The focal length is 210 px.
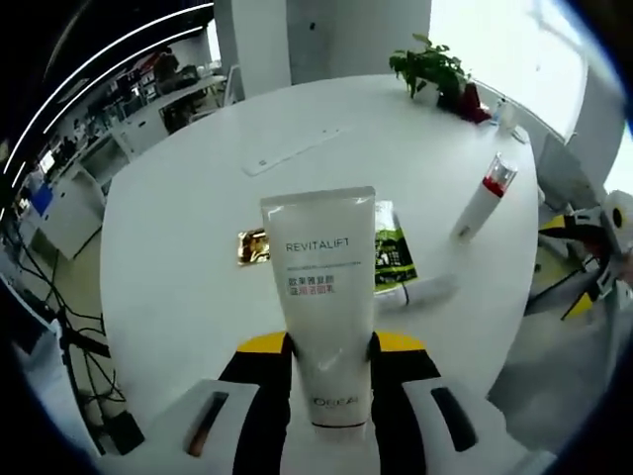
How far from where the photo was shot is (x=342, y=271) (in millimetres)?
97

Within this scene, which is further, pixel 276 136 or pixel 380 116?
pixel 380 116

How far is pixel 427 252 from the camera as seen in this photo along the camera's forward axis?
0.972 feet

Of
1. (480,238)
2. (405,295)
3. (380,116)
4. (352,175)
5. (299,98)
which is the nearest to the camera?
(405,295)

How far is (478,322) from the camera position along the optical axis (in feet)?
0.734

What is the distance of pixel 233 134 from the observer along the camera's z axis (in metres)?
0.554

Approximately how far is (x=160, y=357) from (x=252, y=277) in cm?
20.0

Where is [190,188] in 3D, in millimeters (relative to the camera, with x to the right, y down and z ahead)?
(-302, -114, 410)

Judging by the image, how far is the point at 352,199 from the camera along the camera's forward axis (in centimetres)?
9.2

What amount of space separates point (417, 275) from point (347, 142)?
0.370 m

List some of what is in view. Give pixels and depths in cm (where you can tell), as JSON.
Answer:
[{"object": "green-and-black packet", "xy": [393, 247], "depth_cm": 30.0}, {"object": "potted plant", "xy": [432, 69]}, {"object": "red collar", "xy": [492, 185], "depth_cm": 20.3}, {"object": "white round table", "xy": [178, 257], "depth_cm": 30.3}, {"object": "gold sachet", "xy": [253, 244], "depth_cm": 31.2}, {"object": "white revitalift tube", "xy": [322, 297], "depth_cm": 9.8}]

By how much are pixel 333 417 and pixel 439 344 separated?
0.189 meters

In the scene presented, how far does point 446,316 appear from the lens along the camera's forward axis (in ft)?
0.777

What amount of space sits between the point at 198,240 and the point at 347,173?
12.27 inches

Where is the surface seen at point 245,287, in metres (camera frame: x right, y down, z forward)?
(-0.104, 0.069, 0.273)

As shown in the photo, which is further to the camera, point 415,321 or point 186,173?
point 186,173

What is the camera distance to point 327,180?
396mm

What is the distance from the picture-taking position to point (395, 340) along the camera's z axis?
0.090m
